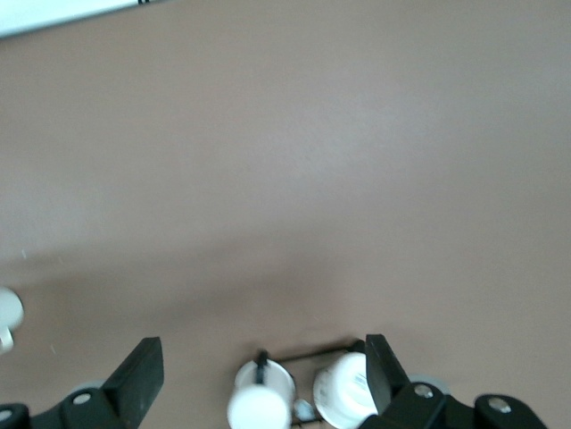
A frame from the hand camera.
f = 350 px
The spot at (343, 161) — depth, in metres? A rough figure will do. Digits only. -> 0.60
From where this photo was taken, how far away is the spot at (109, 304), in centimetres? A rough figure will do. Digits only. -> 63
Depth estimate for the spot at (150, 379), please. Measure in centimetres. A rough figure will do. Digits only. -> 14
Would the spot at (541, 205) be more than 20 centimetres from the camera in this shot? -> yes
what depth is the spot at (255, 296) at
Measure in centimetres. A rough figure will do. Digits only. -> 62
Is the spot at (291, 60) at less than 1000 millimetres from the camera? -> yes
